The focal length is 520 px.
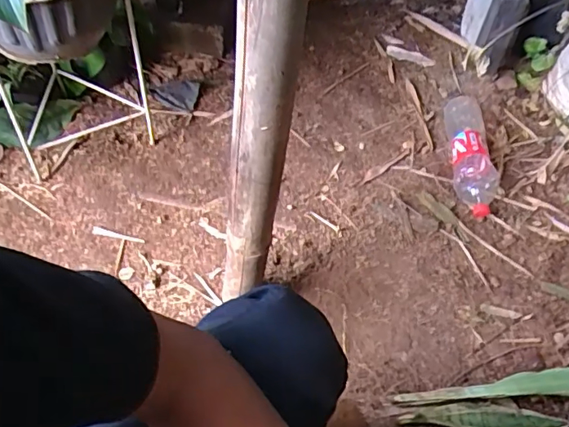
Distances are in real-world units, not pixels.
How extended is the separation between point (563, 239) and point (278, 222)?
0.598 meters

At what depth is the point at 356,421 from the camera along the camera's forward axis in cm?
65.7

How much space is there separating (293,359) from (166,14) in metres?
1.090

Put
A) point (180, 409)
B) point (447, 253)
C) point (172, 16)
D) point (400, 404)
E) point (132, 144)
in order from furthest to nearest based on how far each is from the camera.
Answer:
point (172, 16) → point (132, 144) → point (447, 253) → point (400, 404) → point (180, 409)

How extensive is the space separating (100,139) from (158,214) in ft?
0.819

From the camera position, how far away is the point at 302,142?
120.9 centimetres

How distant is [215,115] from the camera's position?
123.5 cm

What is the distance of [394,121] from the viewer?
130.0 cm

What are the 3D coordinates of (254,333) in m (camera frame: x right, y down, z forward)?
(-0.025, 0.099, 0.430)

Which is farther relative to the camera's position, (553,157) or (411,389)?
(553,157)

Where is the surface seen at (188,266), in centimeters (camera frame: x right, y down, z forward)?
(-17.9, 9.9, 97.0)

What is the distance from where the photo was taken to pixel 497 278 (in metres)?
1.009

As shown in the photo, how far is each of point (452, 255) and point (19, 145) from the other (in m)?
0.926

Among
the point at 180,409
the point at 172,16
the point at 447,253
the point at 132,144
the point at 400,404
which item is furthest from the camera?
the point at 172,16

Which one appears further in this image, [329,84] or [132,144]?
[329,84]

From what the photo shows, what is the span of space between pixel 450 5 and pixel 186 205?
1019 mm

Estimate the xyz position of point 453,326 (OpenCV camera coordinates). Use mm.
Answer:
(311, 207, 949)

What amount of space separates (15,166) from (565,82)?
1.261m

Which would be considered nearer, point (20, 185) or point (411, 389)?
point (411, 389)

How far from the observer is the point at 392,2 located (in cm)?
156.7

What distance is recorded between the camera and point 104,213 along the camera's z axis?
104.1 centimetres

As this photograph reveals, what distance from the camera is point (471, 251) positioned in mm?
1052

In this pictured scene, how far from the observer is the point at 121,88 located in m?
1.258
